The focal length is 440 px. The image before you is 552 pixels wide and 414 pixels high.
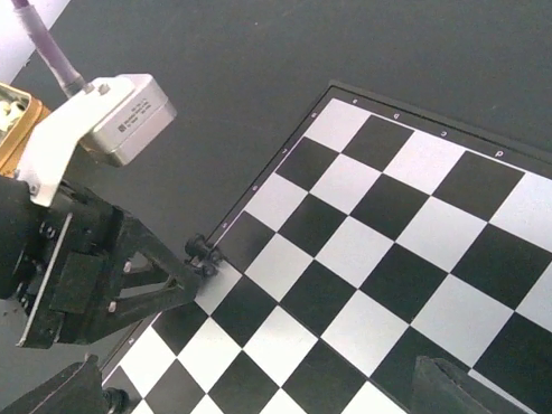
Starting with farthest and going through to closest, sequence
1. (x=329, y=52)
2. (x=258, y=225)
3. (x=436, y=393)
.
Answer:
(x=329, y=52)
(x=258, y=225)
(x=436, y=393)

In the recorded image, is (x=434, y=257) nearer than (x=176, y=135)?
Yes

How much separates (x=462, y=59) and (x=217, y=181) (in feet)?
0.60

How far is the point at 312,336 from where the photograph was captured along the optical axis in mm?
226

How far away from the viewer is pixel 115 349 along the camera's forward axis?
10.80 inches

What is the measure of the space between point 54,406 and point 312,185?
0.715ft

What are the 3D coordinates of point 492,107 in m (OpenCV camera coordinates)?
(0.125, -0.057, 0.265)

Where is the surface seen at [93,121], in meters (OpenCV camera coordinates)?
(-0.080, -0.038, 0.189)

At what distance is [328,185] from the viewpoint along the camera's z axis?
0.27 m

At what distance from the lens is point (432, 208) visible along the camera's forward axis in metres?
0.23

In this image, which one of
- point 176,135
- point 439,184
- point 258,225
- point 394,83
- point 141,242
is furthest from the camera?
point 176,135

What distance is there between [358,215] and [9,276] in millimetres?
177

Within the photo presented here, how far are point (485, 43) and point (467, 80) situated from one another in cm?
2.9

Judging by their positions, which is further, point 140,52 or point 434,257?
point 140,52

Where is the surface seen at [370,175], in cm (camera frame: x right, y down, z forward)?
(5.4, -1.8, 25.9)

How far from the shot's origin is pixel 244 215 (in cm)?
28.4

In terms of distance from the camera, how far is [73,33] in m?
0.57

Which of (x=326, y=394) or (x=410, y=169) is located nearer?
(x=326, y=394)

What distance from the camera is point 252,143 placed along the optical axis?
1.093ft

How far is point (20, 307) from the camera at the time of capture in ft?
0.59

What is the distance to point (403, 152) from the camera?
0.26m

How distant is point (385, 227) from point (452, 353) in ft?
0.23

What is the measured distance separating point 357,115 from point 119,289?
0.585 ft
